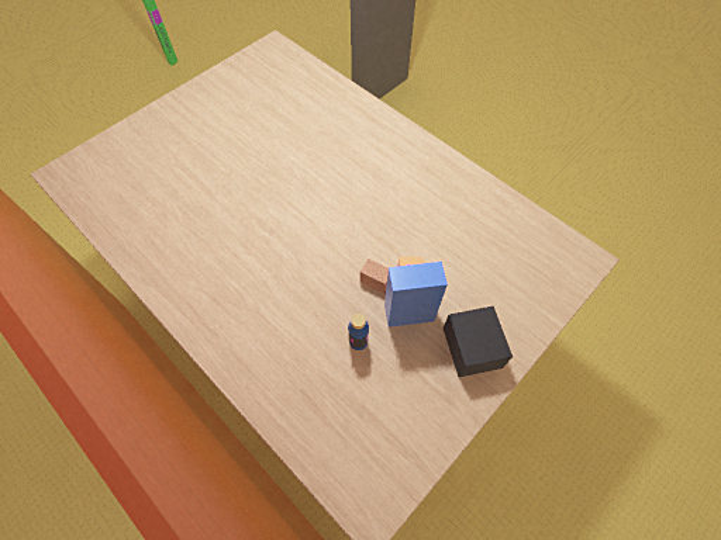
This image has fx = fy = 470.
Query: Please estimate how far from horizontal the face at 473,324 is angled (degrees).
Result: 0°.
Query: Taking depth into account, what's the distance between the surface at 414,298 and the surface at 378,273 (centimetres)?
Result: 16 centimeters.
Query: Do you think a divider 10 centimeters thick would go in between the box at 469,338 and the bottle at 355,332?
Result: Yes.
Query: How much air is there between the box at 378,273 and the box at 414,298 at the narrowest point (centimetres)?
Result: 3 centimeters.
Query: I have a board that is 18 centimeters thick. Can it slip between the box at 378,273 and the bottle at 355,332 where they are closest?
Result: No.
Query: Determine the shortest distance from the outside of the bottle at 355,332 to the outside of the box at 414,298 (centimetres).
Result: 5 centimeters.
